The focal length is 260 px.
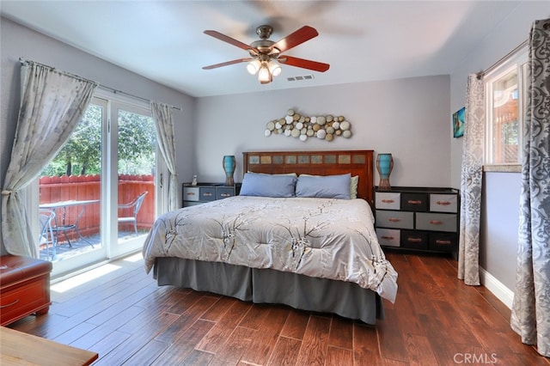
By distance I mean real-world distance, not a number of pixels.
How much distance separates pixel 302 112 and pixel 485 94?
245 cm

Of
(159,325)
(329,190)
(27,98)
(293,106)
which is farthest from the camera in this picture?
(293,106)

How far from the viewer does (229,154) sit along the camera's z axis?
4.85m

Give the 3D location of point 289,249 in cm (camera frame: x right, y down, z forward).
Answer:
(11, 53, 205)

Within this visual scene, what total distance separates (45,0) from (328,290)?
3.25m

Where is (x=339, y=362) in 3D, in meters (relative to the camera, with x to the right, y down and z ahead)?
(0.39, 1.08, 1.55)

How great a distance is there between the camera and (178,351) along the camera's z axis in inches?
65.0

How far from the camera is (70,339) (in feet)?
5.82

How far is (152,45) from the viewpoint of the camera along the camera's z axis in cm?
286

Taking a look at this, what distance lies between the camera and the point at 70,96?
2.75 m

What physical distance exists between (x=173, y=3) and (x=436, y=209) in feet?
12.2

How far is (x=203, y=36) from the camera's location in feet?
8.71

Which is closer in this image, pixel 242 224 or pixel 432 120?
pixel 242 224

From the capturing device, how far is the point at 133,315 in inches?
81.4

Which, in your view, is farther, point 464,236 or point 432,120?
point 432,120

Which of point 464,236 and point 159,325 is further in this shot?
point 464,236

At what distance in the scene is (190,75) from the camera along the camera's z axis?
3.79 meters

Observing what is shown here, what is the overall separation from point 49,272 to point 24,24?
2.29 m

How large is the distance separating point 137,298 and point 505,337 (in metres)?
2.89

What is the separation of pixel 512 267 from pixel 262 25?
3.04 metres

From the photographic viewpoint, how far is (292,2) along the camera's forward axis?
210 centimetres

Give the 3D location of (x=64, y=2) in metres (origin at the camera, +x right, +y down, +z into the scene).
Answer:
(-1.73, -1.48, 2.12)

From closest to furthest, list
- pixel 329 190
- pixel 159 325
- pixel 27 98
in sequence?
pixel 159 325, pixel 27 98, pixel 329 190
